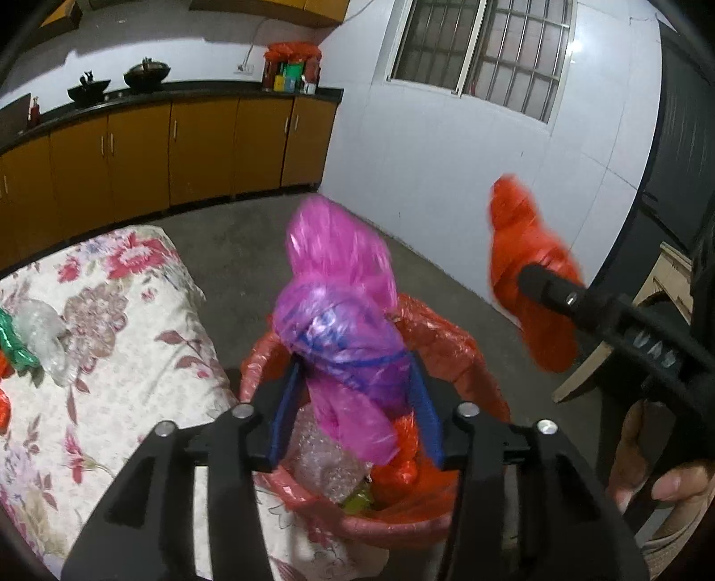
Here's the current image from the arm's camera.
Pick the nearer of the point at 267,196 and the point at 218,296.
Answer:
the point at 218,296
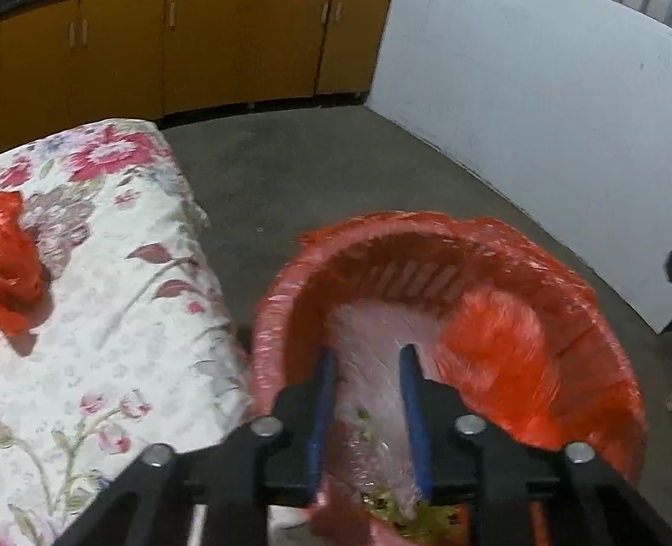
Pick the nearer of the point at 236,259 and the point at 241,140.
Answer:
the point at 236,259
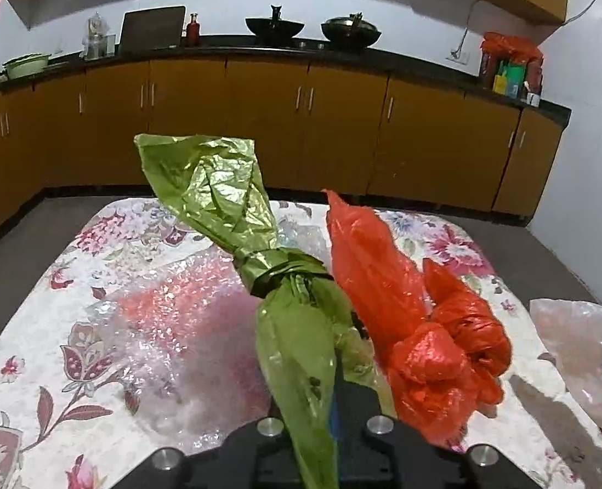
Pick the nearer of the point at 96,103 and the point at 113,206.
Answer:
the point at 113,206
